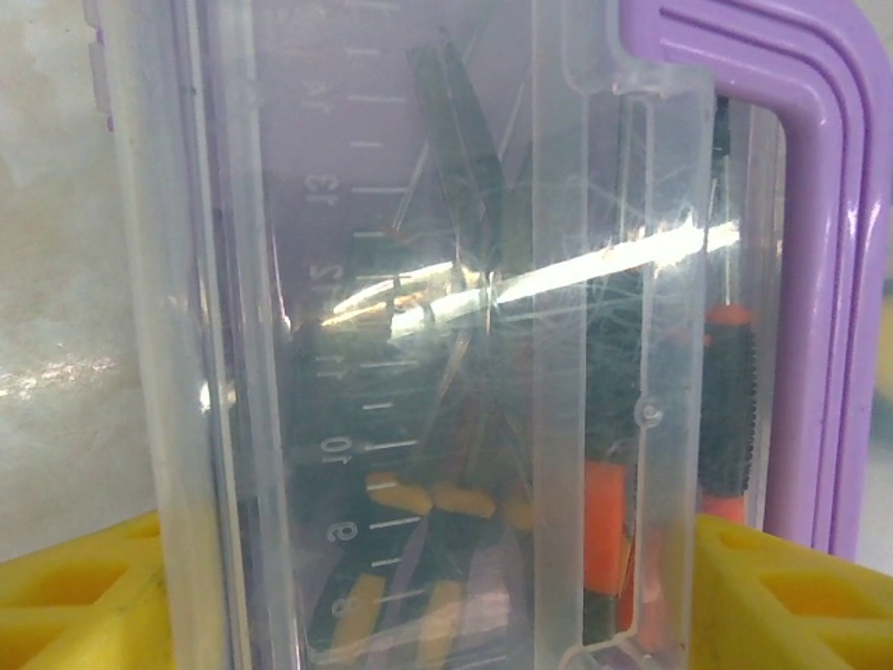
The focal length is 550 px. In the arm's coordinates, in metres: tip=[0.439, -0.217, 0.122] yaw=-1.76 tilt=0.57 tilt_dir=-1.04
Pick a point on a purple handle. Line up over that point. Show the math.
Purple handle: pixel (804, 59)
Spot straight below the gripper: (442, 539)
Gap right in the picture ≈ 0.055 m
Gap up in the picture ≈ 0.081 m
Picture right, in the arm's axes = (cos(yaw), sin(yaw)) = (cos(-1.76), sin(-1.76)) = (-0.188, -0.982)
Picture up, in the arm's axes = (-sin(yaw), cos(yaw)) = (0.982, -0.188)
Move = gap right × picture right + gap up × picture up = 0.055 × (-0.188, -0.982) + 0.081 × (0.982, -0.188) = (0.069, -0.069) m
Goal = tip + move = (0.439, -0.217) + (0.069, -0.069) = (0.508, -0.286) m
Distance to move = √(0.069² + (-0.069)²) = 0.098 m
Lined up before the move (within 0.02 m)? 0.098 ≥ 0.02, so no
